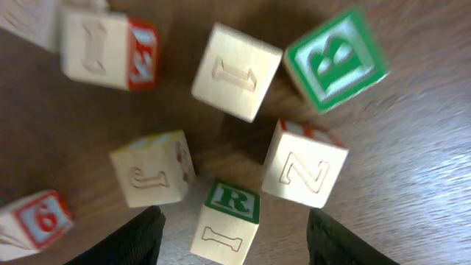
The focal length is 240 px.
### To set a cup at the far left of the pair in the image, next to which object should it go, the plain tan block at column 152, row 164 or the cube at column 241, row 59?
The plain tan block

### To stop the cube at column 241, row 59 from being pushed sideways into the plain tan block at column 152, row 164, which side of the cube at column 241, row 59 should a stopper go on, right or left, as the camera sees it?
Left

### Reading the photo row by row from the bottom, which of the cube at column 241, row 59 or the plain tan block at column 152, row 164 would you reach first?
The plain tan block

